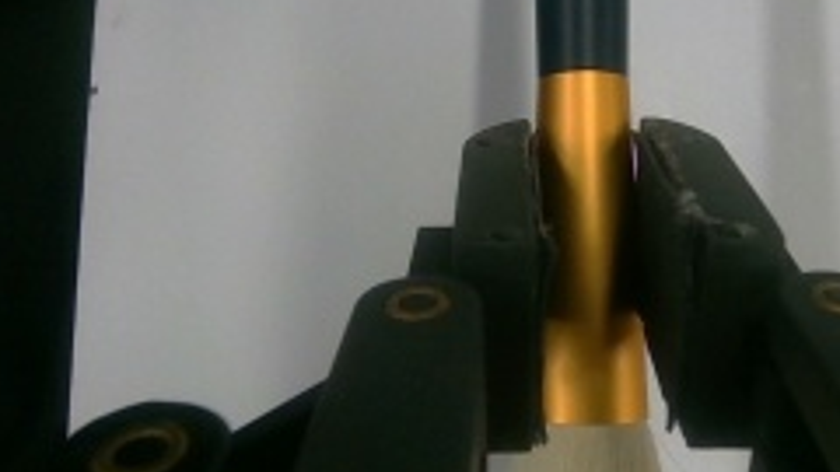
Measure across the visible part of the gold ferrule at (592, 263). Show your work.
True span ~ 4.6 cm
Edges: (590, 71), (595, 420)
Apparent span = sqrt((595 - 590)**2 + (420 - 71)**2) = 349 px
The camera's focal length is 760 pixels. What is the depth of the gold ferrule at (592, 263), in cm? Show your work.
Distance = focal length * true span / apparent span = 760 * 4.6 / 349 = 10.0 cm
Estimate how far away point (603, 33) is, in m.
0.104
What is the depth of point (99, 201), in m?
0.196
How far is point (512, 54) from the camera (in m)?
0.188
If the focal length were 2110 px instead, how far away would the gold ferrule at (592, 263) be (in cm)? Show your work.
Distance = focal length * true span / apparent span = 2110 * 4.6 / 349 = 27.8 cm
